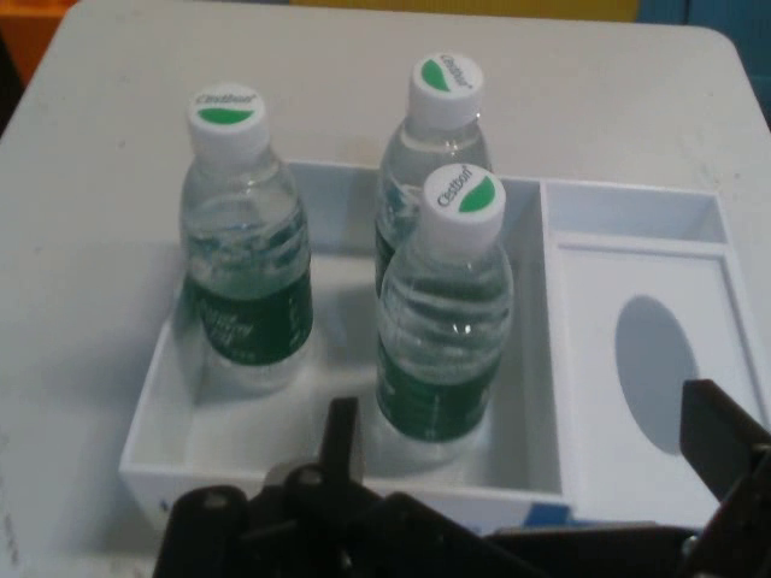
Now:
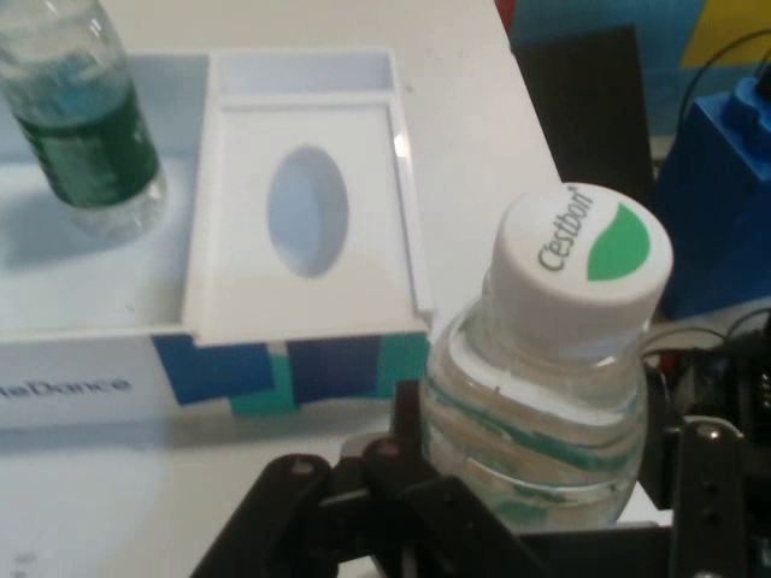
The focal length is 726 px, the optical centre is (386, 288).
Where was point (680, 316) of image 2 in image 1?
out of view
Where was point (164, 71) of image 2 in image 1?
hidden
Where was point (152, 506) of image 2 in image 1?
out of view
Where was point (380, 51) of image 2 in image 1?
[706, 195]
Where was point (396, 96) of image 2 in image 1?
[731, 249]
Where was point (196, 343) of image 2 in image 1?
[575, 515]
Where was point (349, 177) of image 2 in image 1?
[695, 339]
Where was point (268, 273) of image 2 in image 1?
[630, 444]
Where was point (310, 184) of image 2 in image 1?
[653, 342]
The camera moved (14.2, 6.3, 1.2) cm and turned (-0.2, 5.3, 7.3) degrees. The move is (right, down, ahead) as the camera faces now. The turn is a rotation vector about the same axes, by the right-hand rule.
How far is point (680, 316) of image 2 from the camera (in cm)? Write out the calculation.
Match in image 1: out of view, so can't triangulate
Depth by eye: about 122.3 cm
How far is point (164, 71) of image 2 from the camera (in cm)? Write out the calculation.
Match in image 1: hidden, so can't triangulate
Depth by eye: about 42.2 cm
